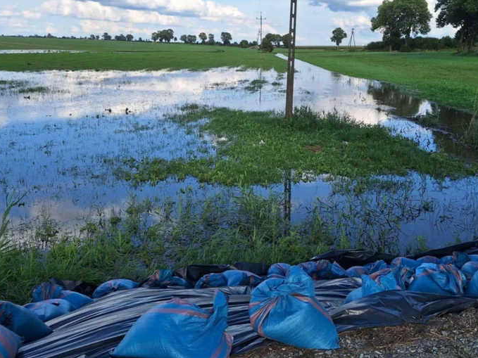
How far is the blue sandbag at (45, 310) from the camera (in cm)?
327.0
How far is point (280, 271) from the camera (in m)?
3.955
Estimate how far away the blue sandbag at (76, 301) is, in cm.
356.8
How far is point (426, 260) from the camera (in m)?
4.219
